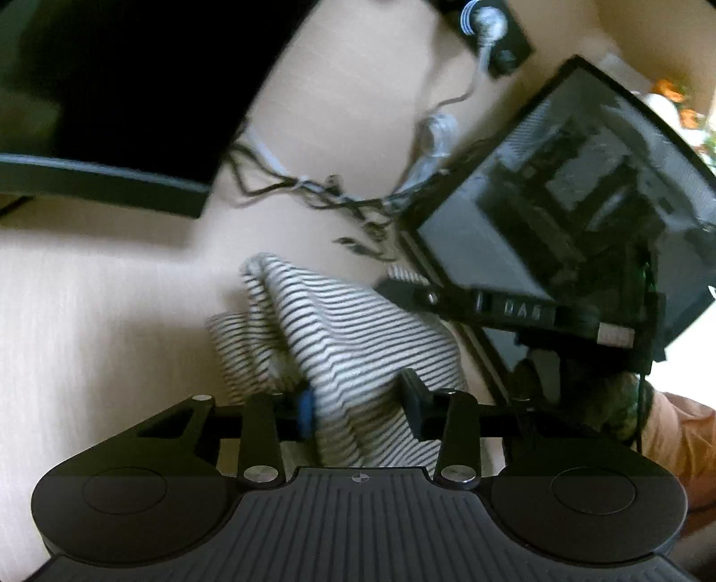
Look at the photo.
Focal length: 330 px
(1) Locate a pale table and estimate the distance from the camera (centimeters).
Solution: <90, 323>, 15.0 cm
(2) How much distance separates the camera from pixel <305, 364>, in centimeters? Digits only.
Solution: 13.2
(3) What's the as-the-crow-flies distance from the dark monitor @ <112, 90> to pixel <468, 352>, in centimeters? Digits only.
Solution: 45.3
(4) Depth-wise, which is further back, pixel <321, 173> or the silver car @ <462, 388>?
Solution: no silver car in this image
